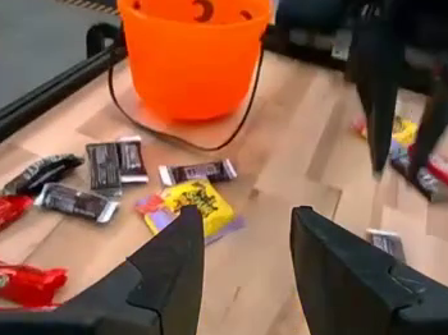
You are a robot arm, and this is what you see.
From the end effector fingertips to the red candy near (26, 284) it is 0.267 metres.
Counting only the direction the gripper points, the dark brown foil-wrapped chocolate bar near (60, 198) is ahead of the jaw tips by 0.256 metres.
To bring the tool in line with the dark brown foil-wrapped chocolate bar near (60, 198), nudge it left.
